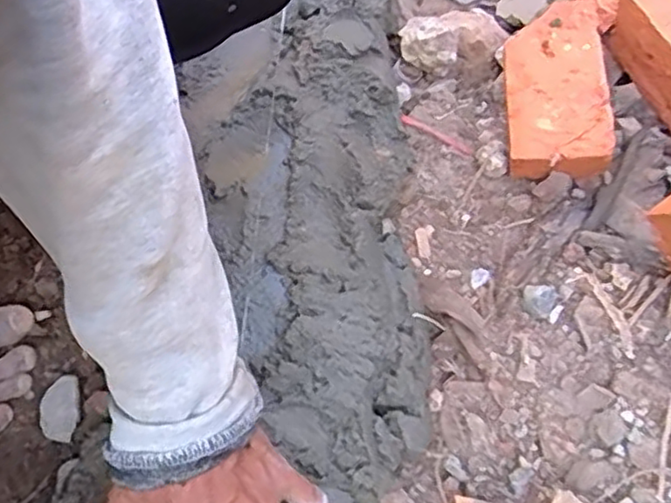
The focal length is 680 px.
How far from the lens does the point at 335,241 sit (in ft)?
1.741

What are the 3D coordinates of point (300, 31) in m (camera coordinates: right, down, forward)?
(-0.032, -0.206, 0.612)

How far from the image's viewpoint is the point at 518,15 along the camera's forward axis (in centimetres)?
66.3

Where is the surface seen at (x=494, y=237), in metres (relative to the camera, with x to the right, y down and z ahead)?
(0.134, -0.014, 0.594)

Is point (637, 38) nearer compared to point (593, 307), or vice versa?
point (593, 307)

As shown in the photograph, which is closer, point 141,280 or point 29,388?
point 141,280

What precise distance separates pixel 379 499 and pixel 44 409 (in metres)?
0.256

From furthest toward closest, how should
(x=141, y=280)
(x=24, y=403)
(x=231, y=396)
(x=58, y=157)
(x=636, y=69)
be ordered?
(x=636, y=69) → (x=24, y=403) → (x=231, y=396) → (x=141, y=280) → (x=58, y=157)

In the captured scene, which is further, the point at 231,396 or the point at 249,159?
the point at 249,159

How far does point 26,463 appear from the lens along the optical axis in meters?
0.519

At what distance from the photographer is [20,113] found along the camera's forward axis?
0.877 ft

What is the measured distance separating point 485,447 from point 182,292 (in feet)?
0.897

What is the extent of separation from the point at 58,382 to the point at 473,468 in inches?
12.38

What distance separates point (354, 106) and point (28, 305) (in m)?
0.323

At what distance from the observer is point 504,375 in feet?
1.695

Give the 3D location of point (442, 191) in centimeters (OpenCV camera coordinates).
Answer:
(9.4, -5.5, 60.7)

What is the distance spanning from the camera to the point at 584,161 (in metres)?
0.554

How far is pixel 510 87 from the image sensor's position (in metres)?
0.578

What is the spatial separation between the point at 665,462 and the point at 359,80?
0.360m

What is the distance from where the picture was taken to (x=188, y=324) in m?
0.339

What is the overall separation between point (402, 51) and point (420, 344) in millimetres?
282

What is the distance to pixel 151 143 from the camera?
0.986ft

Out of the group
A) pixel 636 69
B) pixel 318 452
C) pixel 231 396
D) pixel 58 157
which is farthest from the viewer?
pixel 636 69
